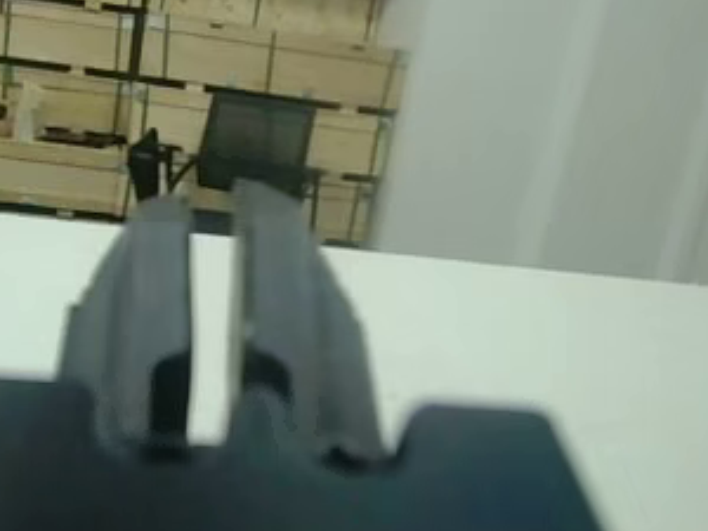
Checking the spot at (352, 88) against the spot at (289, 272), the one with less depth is the spot at (289, 272).
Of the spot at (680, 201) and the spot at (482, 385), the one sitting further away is the spot at (680, 201).
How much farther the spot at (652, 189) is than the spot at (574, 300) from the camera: 2.04 metres.
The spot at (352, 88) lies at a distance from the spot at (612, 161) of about 0.96 metres.
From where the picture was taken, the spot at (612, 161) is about 2.70 metres away.
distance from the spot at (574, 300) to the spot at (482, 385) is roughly 0.28 metres
